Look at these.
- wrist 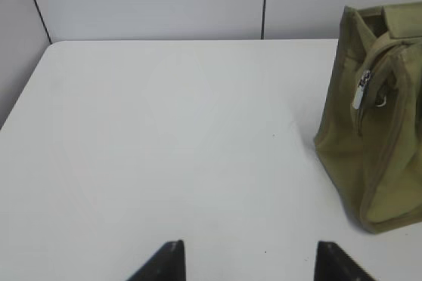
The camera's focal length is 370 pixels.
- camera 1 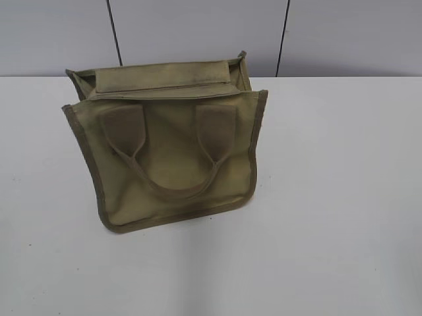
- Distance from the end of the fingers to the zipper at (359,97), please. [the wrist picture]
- 0.286 m
